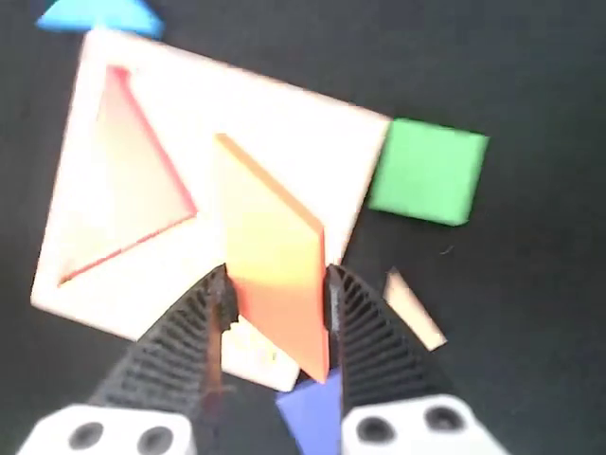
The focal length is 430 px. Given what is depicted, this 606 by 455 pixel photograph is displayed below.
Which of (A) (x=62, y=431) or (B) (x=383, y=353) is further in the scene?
(B) (x=383, y=353)

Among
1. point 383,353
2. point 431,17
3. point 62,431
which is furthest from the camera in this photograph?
point 431,17

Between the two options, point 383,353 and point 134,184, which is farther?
point 134,184

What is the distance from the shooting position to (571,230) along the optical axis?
0.178m

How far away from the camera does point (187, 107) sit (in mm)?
168

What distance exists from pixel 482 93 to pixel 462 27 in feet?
0.086

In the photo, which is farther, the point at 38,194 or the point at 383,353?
the point at 38,194

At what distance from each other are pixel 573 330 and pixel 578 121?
3.45 inches

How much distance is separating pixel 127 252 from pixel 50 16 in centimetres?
10.0

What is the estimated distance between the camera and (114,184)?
17.1 cm

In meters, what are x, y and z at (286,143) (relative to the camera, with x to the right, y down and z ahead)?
(-0.004, -0.031, 0.170)

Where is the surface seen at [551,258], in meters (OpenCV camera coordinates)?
(0.106, 0.016, 0.181)

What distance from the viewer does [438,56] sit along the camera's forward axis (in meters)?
0.170

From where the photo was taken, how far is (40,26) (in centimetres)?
17.9

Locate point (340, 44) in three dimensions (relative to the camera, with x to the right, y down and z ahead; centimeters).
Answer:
(1.7, -7.0, 17.0)

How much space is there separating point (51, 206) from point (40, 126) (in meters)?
0.035

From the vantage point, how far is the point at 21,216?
0.192m

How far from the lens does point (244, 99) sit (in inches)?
6.58

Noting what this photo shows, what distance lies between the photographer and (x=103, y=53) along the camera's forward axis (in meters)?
0.165

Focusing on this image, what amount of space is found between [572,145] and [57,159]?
0.215m

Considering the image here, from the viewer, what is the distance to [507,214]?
0.587 feet

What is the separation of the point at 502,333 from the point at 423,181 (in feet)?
0.256

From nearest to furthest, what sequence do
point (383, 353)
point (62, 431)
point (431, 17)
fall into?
point (62, 431)
point (383, 353)
point (431, 17)
